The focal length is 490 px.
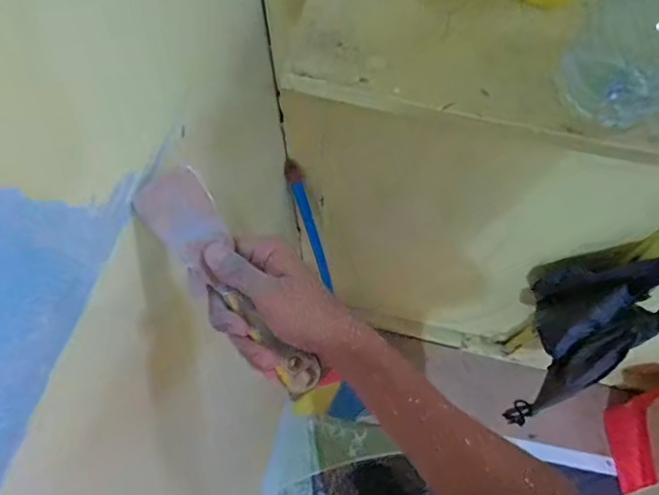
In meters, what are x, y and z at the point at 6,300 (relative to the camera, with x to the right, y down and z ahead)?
(-0.155, 0.026, 0.238)

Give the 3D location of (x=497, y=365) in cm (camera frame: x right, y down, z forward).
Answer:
(50.4, 35.5, 145.2)

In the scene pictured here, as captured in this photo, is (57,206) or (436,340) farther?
(436,340)

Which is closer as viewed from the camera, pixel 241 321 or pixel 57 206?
pixel 57 206

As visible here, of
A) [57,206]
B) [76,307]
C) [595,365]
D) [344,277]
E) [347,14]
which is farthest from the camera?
[344,277]

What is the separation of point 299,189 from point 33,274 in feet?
1.906

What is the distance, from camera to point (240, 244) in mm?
362

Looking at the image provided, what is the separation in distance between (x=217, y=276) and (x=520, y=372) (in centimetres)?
131.4

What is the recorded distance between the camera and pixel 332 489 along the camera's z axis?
139.3 centimetres

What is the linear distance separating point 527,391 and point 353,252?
2.125 ft

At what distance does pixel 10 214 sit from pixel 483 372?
1411 millimetres

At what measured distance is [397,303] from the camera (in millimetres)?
1423

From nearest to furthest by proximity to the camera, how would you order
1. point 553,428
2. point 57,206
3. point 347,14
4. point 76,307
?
point 57,206 → point 76,307 → point 347,14 → point 553,428

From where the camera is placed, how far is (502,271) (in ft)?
3.706

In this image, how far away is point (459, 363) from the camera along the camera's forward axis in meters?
1.444

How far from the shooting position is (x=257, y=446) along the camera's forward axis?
1.424 meters

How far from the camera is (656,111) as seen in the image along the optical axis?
1.232ft

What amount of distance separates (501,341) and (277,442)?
0.734 metres

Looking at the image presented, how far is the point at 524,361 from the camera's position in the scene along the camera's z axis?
1456mm

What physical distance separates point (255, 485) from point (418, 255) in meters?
0.802

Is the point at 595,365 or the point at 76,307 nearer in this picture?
the point at 76,307

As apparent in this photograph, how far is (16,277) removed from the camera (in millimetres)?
242

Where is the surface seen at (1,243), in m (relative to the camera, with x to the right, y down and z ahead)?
(-0.151, -0.002, 0.227)
